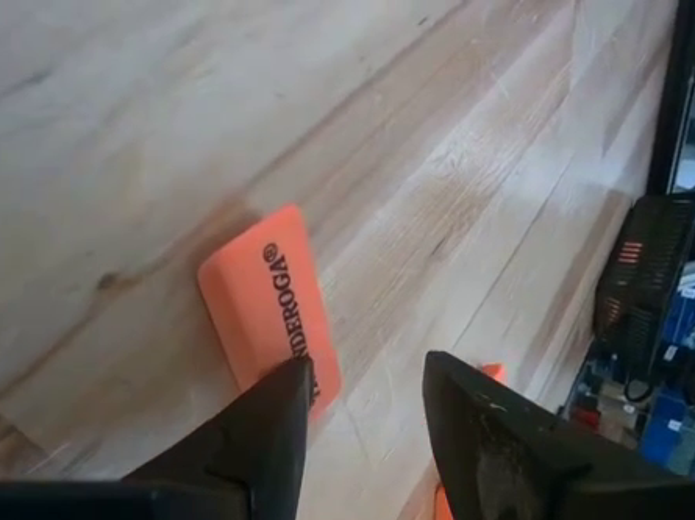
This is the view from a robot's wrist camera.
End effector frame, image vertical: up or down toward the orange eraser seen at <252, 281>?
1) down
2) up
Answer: 2
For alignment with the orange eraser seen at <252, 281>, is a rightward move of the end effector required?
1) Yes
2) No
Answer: 2
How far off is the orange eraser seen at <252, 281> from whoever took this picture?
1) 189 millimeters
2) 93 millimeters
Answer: 2
